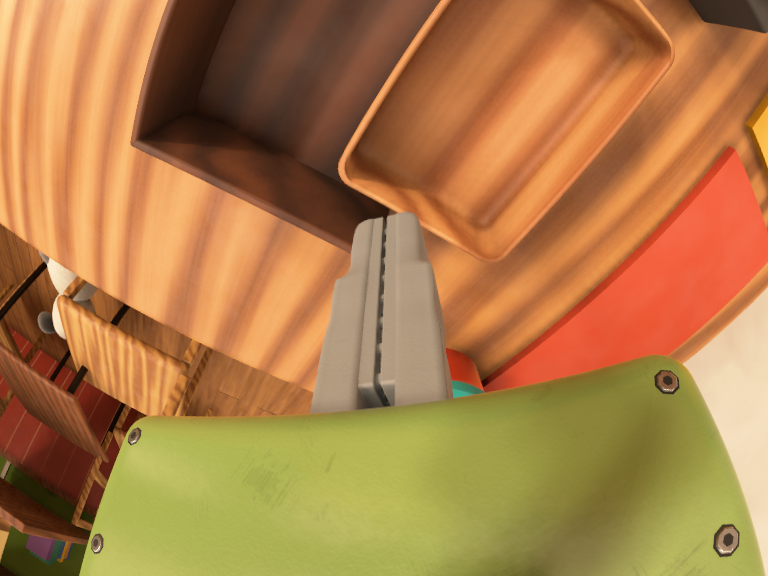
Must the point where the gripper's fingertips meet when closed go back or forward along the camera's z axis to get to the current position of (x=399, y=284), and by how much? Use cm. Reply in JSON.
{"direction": "back", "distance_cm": 5.4}

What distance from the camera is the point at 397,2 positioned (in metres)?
0.131

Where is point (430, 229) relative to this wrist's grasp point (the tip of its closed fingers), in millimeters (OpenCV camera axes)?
(18, 1, 22)

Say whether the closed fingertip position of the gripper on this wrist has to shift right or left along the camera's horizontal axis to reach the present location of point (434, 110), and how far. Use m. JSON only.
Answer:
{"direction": "right", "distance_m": 0.022}

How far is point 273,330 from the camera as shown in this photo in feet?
0.957

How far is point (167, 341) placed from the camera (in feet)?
5.315

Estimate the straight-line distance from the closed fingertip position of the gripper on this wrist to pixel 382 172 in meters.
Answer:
0.047

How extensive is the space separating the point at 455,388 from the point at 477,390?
0.021 m

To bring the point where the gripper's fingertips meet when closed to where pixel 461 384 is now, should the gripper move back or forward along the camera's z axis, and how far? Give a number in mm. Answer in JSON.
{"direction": "forward", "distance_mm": 108}

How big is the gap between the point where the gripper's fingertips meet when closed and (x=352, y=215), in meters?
0.042

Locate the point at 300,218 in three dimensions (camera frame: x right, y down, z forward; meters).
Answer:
(-0.038, -0.031, 0.154)

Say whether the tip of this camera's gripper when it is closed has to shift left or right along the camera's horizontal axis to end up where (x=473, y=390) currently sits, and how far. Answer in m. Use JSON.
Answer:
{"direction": "right", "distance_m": 0.064}

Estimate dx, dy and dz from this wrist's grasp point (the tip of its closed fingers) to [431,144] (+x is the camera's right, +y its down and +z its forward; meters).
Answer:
(0.021, -0.046, 0.030)

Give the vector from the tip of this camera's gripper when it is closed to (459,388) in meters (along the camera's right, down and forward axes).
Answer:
(0.052, 0.103, 0.105)

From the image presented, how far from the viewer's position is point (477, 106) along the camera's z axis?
15.8 centimetres

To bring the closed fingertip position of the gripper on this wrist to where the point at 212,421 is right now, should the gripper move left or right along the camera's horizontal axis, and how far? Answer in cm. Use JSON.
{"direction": "left", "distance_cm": 3.5}

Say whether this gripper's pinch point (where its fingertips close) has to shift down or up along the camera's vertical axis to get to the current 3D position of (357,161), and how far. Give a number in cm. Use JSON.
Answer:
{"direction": "up", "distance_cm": 3.5}

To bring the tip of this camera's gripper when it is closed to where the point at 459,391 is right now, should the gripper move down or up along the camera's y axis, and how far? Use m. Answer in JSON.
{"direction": "down", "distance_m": 0.105}
